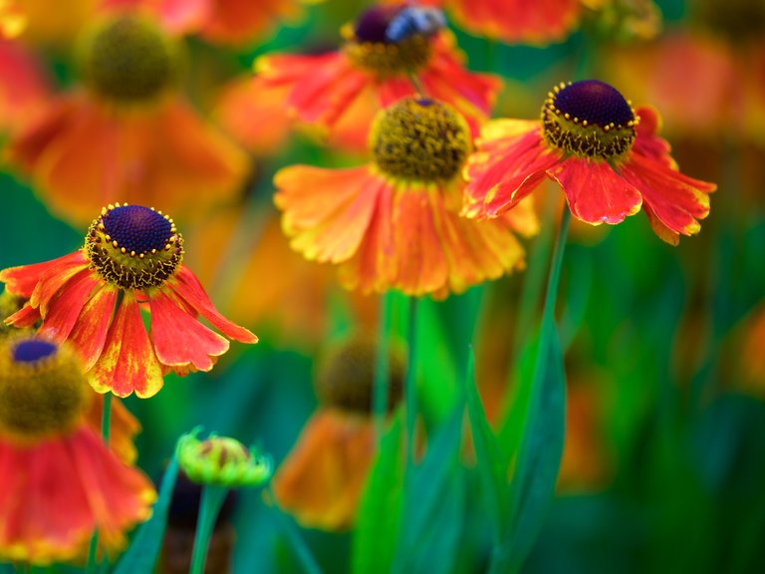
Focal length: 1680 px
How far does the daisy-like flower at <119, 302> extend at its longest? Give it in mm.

44 millimetres

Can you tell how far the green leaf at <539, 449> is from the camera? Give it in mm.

316 millimetres

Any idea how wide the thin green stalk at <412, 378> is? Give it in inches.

0.1 inches

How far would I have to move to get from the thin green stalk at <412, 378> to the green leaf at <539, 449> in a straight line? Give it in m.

0.027 metres

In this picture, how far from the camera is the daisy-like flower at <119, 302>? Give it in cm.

29.4 centimetres

